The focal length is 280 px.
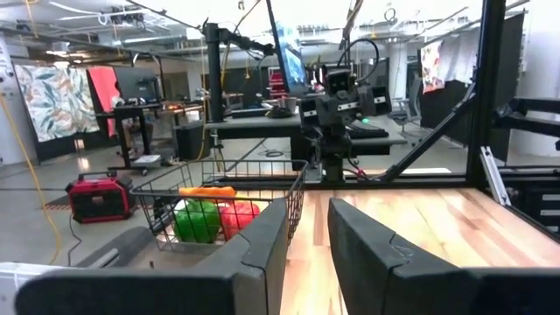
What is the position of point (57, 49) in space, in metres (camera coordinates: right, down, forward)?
(-3.481, -1.710, 4.330)

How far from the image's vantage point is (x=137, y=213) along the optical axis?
257.8cm

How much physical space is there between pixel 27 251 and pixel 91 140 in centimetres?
240.8

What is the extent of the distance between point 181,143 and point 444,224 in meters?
3.42

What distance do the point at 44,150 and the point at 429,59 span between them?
5.36 metres

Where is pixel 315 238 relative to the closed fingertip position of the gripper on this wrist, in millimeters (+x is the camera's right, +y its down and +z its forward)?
(48, 121, 395)

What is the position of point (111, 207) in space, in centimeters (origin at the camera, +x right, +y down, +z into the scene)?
(-152.0, 42.4, 250.0)

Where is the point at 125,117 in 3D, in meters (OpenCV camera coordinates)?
(-1.973, -0.533, 3.539)

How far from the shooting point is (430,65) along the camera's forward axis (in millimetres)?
3795

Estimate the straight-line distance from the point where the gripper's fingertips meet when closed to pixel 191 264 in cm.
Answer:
38.9

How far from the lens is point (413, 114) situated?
3846 mm

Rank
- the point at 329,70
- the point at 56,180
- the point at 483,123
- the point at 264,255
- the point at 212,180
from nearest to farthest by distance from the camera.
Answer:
the point at 264,255 → the point at 329,70 → the point at 483,123 → the point at 212,180 → the point at 56,180

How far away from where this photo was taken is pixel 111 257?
39.6 cm

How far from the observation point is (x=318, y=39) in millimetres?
4130

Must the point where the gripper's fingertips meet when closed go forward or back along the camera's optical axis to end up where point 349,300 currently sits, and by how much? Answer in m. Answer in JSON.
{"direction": "back", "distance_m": 0.027}

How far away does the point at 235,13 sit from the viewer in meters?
3.20

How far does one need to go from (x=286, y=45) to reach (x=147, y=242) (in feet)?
3.09

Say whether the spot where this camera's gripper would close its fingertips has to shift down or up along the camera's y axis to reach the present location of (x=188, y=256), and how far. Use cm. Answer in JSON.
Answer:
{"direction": "down", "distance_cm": 13.6}

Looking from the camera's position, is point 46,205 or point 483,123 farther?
point 46,205

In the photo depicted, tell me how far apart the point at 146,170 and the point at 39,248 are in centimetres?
161.3

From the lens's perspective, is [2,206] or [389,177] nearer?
[389,177]

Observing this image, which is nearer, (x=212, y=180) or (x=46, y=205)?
(x=212, y=180)

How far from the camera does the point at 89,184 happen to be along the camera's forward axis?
8.020 ft

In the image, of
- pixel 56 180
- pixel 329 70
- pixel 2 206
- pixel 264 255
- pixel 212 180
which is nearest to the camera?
pixel 264 255

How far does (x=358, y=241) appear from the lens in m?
0.07

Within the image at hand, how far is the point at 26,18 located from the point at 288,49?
16.268 feet

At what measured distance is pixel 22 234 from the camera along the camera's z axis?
7.492 feet
